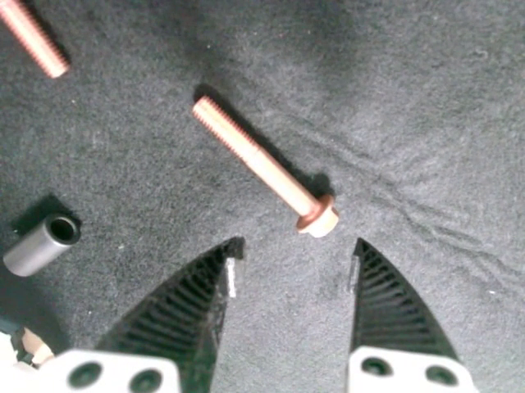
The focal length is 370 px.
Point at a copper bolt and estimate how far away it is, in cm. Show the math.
Location: (267, 168)
Opposite edges: (209, 97), (330, 230)
Apparent size = √((330 − 209)² + (230 − 97)²) = 180 px
Actual size ≈ 7.8 cm
Depth = focal length × actual size / apparent size = 370 × 7.8 / 180 = 16.0 cm
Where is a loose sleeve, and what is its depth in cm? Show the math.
Location: (41, 243)
Opposite edges: (29, 230), (53, 259)
Apparent size = √((53 − 29)² + (259 − 230)²) = 38 px
Actual size ≈ 1.9 cm
Depth = focal length × actual size / apparent size = 370 × 1.9 / 38 = 18.5 cm
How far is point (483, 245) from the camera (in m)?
0.182
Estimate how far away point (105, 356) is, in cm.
7.7
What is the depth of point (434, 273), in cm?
19.2
